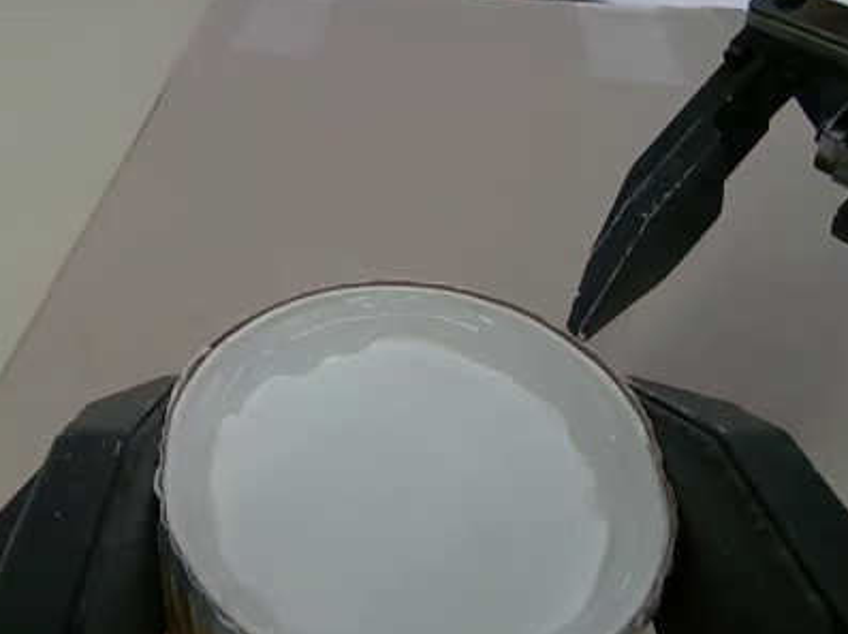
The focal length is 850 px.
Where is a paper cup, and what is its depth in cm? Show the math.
Location: (413, 487)
Endpoints: (166, 571), (665, 568)
Apparent size = √((665 - 166)² + (571 - 568)²) = 499 px
True size ≈ 4.4 cm
Distance from the camera = focal length × true size / apparent size = 850 × 4.4 / 499 = 7.5 cm
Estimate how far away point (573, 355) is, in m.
0.092
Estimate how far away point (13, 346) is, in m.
0.363
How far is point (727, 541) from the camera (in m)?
0.072
